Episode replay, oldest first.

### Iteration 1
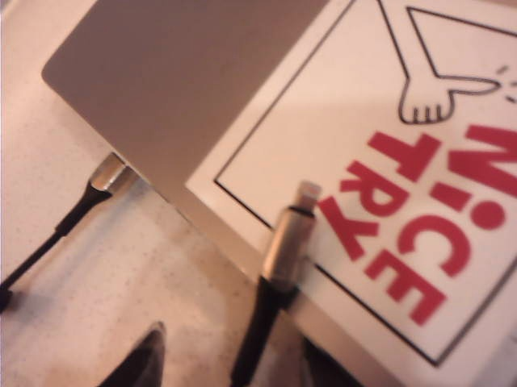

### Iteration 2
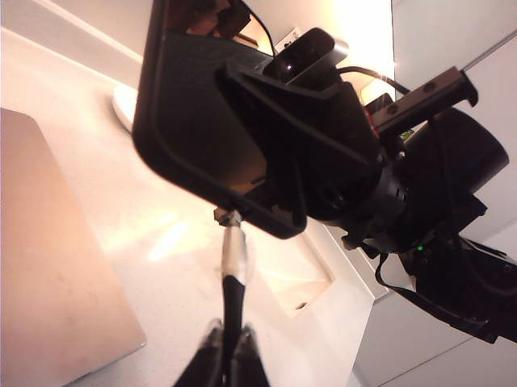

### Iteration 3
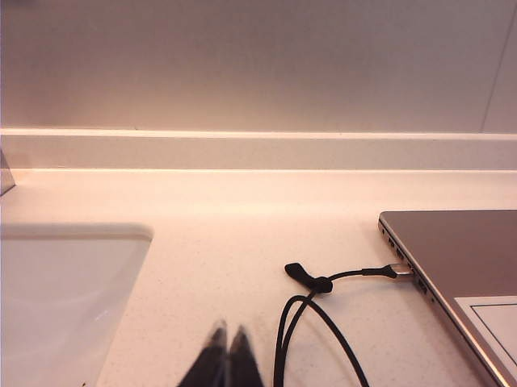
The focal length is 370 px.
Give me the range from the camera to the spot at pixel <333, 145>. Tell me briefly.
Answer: About 521 mm from the camera.
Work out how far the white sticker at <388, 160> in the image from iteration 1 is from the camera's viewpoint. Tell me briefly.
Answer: About 94 mm from the camera.
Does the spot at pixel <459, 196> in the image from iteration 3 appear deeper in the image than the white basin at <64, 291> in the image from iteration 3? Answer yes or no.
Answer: yes
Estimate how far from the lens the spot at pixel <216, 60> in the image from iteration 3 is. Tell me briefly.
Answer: The spot at pixel <216, 60> in the image from iteration 3 sits about 474 mm away.
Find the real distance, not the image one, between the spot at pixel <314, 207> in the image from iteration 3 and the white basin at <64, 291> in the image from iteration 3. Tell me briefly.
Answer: Best guess: 264 mm.
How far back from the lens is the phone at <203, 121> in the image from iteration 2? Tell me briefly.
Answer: The phone at <203, 121> in the image from iteration 2 sits about 135 mm away.
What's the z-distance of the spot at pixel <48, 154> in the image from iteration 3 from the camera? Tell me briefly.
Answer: About 503 mm.
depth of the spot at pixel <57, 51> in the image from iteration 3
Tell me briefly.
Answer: It's roughly 458 mm from the lens.
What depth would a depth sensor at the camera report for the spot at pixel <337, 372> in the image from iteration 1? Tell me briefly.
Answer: Close to 79 mm.
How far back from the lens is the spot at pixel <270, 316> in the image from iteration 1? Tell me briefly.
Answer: 90 mm, roughly.
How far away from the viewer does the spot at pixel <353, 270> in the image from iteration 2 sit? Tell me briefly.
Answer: It's roughly 1128 mm from the lens.
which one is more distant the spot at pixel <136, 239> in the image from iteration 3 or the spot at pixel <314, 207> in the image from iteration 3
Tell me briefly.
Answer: The spot at pixel <314, 207> in the image from iteration 3, I'd say.
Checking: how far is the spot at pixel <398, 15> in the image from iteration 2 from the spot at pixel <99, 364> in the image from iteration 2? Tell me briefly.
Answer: I get 845 mm.
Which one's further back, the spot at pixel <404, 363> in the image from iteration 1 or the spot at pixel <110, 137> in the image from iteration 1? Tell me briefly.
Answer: The spot at pixel <110, 137> in the image from iteration 1, I'd say.
